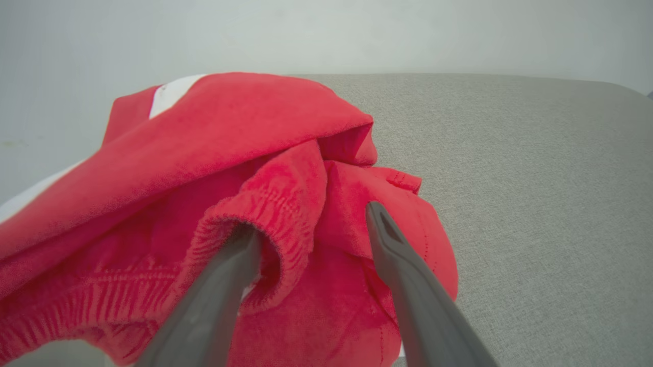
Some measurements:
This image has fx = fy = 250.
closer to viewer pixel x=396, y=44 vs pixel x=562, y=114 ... pixel x=562, y=114
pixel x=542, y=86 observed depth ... 337mm
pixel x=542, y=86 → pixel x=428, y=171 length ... 271mm
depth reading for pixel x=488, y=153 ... 252mm
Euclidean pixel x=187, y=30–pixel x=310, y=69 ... 165mm
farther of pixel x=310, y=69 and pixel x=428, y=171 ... pixel x=310, y=69
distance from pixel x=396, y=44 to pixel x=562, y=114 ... 245mm
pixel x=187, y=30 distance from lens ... 310mm
